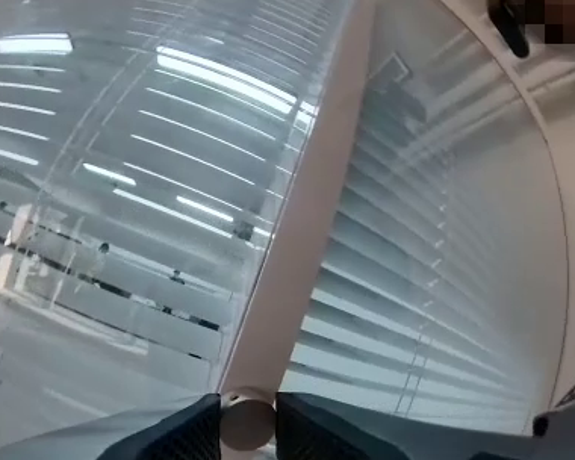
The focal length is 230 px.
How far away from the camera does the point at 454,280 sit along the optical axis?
0.732ft

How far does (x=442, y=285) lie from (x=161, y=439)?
0.849 ft

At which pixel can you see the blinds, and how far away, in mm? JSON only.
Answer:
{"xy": [442, 292], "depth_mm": 210}

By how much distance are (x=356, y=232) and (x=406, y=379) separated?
0.142m

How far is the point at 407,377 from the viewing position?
0.174 m

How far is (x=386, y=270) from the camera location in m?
0.183

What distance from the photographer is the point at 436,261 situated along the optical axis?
21.4 centimetres

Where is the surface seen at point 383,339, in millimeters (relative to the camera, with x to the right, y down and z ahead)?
(82, 85, 169)

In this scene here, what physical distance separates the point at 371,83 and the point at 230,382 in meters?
0.294

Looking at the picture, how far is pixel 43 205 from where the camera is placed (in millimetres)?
100

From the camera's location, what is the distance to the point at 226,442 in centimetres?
7.3

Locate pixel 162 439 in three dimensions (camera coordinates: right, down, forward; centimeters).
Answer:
(-3.7, 6.4, 4.5)

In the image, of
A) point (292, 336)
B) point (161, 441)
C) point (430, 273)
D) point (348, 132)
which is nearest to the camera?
point (161, 441)

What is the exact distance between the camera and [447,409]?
0.612 ft

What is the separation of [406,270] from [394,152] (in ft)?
0.365

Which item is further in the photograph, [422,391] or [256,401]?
[422,391]

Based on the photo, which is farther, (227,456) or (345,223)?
(345,223)

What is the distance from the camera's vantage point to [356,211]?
18.0 centimetres
